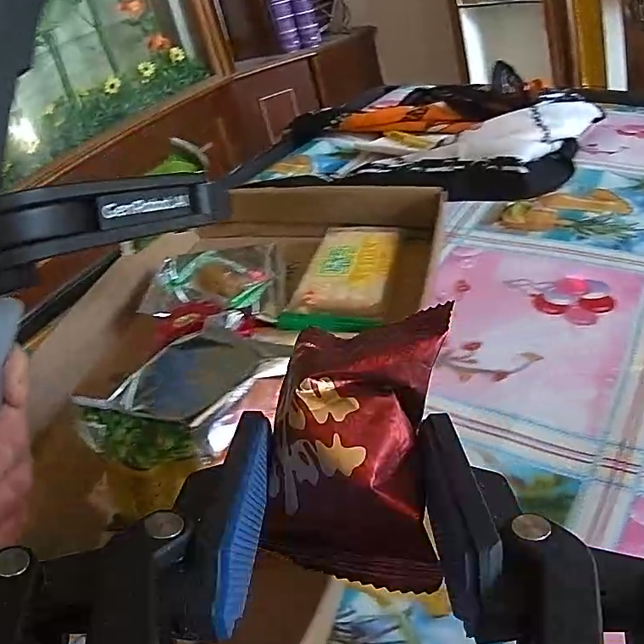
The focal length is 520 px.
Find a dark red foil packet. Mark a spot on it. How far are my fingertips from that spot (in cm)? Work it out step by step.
Where the fingertips would meet: at (343, 434), depth ≈ 12.9 cm
Dark red foil packet: at (345, 491), depth ≈ 10.2 cm
Ahead = object depth - fingertip depth = 10.2 - 12.9 = -2.7 cm
Right of the fingertips ≈ 0.0 cm
Down from the fingertips ≈ 0.5 cm
Distance = √(ahead² + right² + down²) = √((-2.7)² + 0.0² + 0.5²) = 2.7 cm
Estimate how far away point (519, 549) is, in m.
0.07
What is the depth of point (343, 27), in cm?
165.3
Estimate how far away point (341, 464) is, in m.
0.10
